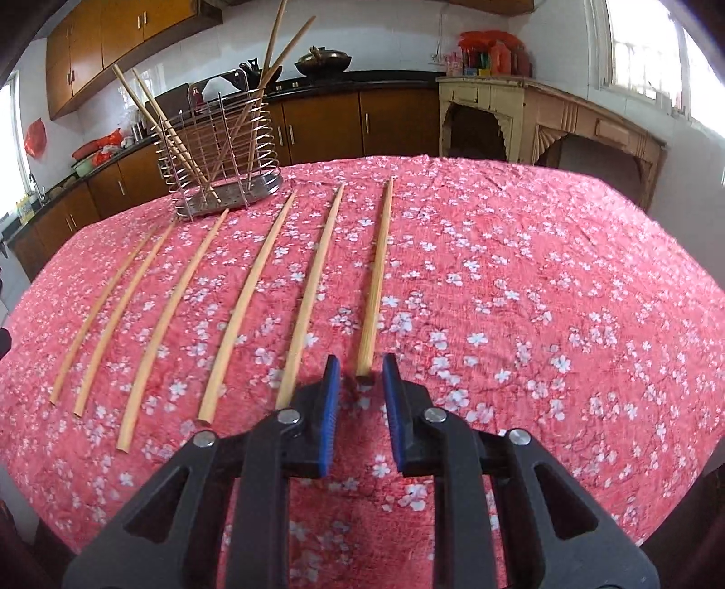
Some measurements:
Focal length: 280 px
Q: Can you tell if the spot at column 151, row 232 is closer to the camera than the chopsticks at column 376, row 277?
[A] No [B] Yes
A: A
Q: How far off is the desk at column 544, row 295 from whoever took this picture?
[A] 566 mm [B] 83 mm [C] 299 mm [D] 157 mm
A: D
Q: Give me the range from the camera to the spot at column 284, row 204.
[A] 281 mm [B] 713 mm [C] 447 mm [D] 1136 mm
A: A
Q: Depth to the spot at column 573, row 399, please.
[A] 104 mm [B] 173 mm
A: A
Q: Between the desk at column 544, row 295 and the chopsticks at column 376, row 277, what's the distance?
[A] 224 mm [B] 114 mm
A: B
